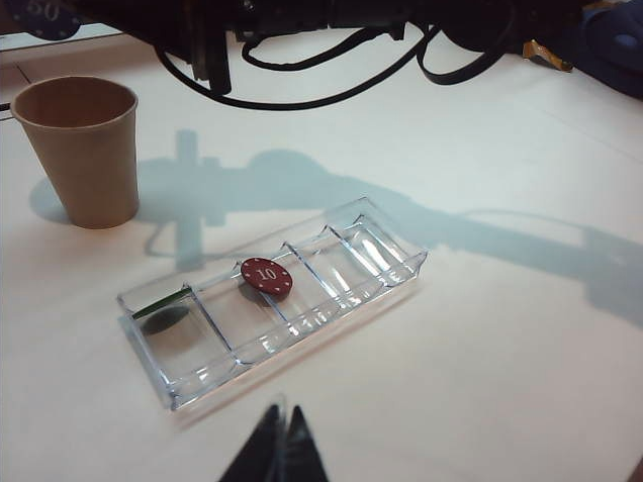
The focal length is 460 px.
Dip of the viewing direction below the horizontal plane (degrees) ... 43
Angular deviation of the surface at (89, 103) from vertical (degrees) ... 21
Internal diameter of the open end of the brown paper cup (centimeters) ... 6.7
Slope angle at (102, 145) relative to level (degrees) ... 80
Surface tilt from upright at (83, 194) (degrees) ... 8
